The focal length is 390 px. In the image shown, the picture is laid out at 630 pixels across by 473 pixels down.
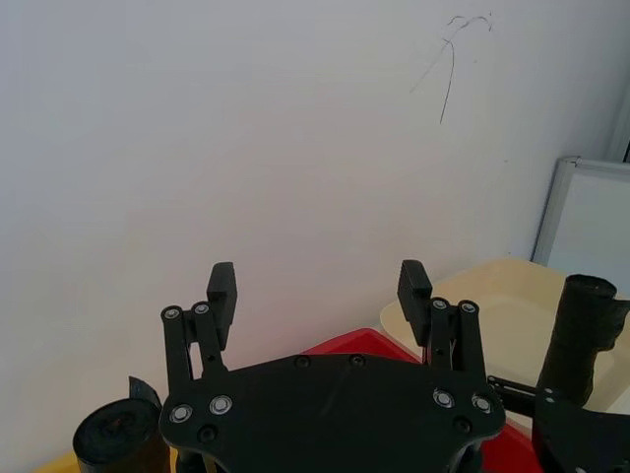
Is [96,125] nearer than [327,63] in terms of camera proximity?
Yes

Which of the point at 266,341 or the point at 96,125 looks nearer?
the point at 96,125

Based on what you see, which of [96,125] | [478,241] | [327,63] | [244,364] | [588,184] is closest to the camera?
[96,125]

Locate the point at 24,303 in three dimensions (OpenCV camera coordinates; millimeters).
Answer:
(-245, 52, 323)

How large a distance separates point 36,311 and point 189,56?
0.26 meters

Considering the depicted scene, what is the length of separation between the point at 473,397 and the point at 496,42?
64.0 cm

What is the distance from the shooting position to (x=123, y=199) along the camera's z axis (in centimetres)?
34.4

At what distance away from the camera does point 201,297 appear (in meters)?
0.42

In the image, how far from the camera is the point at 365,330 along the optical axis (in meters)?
0.48

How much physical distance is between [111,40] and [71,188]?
0.12 m

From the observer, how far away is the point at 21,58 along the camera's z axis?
0.896ft

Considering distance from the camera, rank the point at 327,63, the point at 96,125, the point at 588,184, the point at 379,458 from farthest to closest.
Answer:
the point at 588,184
the point at 327,63
the point at 96,125
the point at 379,458

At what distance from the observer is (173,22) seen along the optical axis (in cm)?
32.3

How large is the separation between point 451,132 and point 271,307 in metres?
0.38

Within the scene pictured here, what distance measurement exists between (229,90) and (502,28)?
0.46m

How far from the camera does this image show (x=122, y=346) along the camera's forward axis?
0.39 metres

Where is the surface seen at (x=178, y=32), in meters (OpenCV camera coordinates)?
(-0.116, -0.178, 0.327)

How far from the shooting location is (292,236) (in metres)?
0.47

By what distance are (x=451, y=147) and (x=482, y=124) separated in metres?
0.08

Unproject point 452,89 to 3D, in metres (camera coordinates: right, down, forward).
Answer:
(0.199, -0.221, 0.562)

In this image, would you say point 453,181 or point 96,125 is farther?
point 453,181

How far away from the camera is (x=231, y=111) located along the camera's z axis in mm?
378

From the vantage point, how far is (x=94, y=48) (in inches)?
11.66
